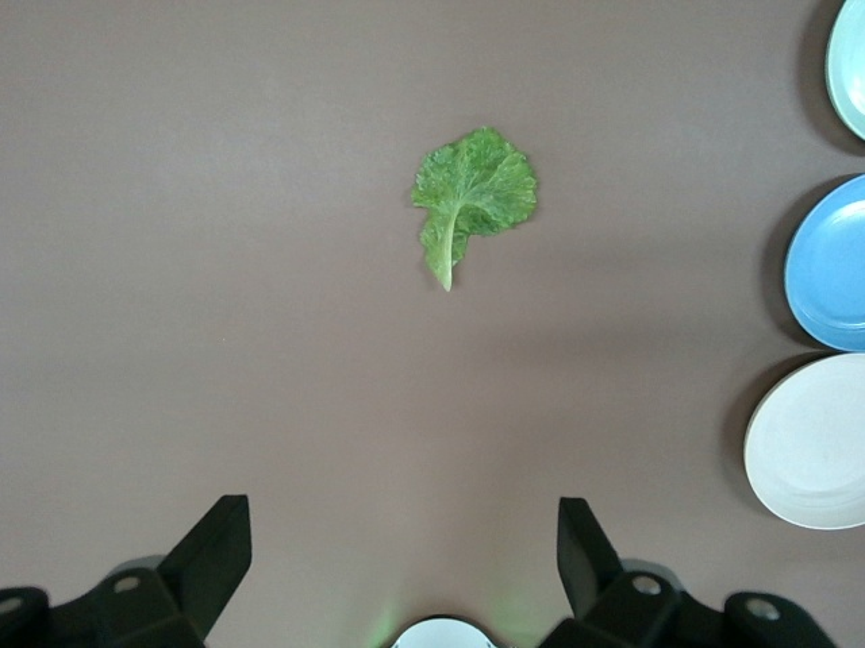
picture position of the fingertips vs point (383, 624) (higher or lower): higher
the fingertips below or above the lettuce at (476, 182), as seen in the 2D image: below
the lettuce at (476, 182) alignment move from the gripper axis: right by 2.0 in, then up by 7.2 in
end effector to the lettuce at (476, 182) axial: 16.0 in
